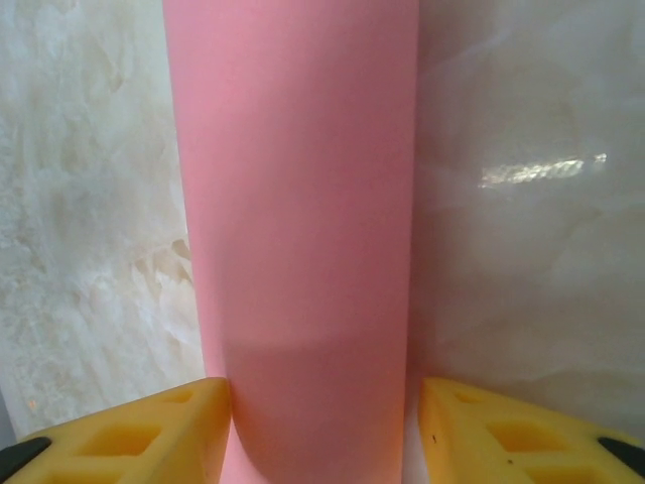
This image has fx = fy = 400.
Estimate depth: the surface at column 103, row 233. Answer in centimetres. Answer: around 19.3 centimetres
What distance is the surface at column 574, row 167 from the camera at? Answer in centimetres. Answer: around 6.8 centimetres
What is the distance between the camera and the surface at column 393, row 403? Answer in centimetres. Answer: around 9.2 centimetres
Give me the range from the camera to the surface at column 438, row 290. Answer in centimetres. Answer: around 9.0 centimetres
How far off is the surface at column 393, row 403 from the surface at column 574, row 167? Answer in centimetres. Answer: around 6.2 centimetres
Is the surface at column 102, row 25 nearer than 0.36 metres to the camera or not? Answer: yes
